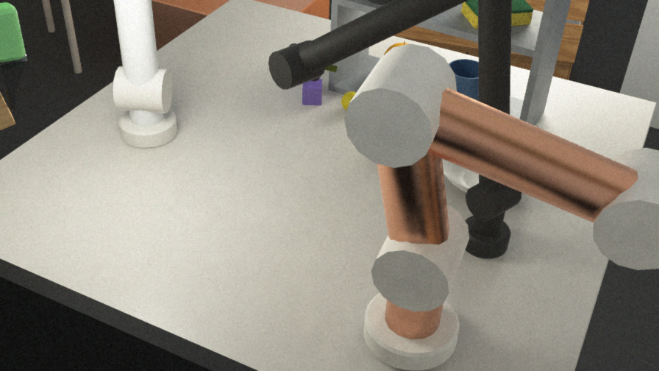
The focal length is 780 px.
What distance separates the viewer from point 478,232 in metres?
1.21

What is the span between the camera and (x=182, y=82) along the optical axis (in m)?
1.61

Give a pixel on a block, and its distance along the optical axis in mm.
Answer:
[312, 93], 1538 mm

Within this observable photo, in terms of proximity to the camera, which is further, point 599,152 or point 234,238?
point 599,152

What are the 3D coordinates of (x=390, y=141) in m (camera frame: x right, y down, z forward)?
(0.067, -0.047, 0.847)

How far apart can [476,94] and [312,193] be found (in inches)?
15.34

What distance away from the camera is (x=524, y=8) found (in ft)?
4.57

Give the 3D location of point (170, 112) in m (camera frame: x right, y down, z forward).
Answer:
(-0.297, -0.136, 1.455)

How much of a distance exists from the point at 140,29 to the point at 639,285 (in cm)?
158.5

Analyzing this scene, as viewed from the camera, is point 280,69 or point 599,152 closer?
point 280,69

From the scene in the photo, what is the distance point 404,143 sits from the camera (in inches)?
33.14

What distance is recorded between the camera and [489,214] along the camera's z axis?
1163 mm

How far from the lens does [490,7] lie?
1.02 metres

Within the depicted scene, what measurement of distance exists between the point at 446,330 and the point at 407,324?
6.3 centimetres

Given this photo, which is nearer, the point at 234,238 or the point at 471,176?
the point at 234,238

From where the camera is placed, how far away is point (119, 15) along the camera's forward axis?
1.29m

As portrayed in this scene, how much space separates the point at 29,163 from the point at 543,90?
945mm

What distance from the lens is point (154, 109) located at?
54.44 inches
